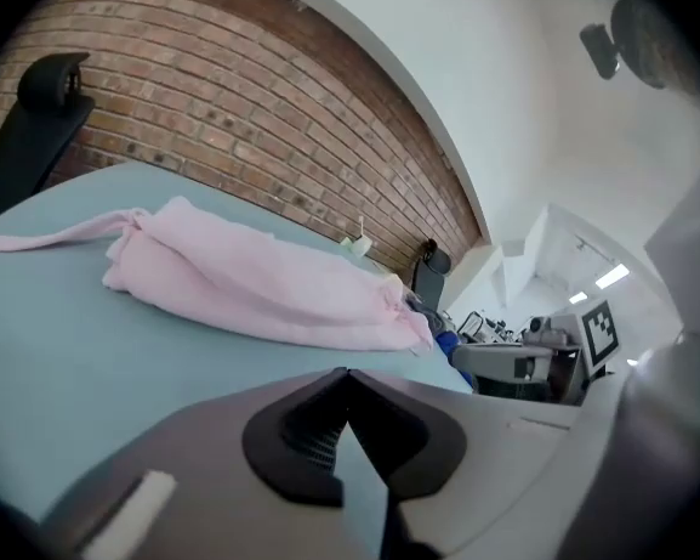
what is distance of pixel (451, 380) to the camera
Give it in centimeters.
36.9cm
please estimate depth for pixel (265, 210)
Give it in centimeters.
59.7cm
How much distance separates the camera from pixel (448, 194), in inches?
39.0in
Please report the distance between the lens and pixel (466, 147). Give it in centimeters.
66.6cm
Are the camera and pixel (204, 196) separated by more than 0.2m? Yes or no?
yes
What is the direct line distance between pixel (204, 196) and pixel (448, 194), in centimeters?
119.7cm
